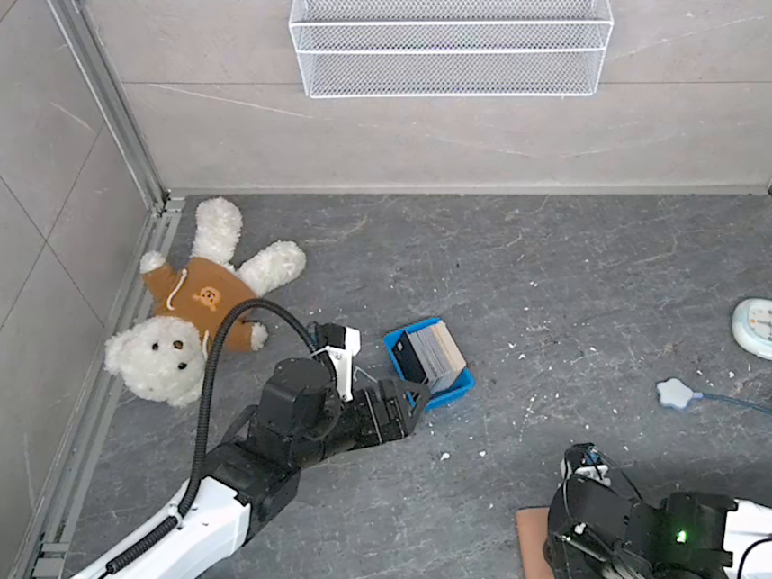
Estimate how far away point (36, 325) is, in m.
0.883
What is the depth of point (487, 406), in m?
0.957
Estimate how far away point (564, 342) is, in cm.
102.8
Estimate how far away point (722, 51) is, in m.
1.052
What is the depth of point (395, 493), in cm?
87.8
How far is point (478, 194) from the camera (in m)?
1.242
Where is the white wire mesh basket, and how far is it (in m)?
(417, 43), 1.025 m
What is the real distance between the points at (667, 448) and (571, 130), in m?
0.556
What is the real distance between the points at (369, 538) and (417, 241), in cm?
50.2
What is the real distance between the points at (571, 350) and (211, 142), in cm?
72.4
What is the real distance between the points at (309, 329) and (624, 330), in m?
0.529
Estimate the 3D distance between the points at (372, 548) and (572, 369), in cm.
38.7
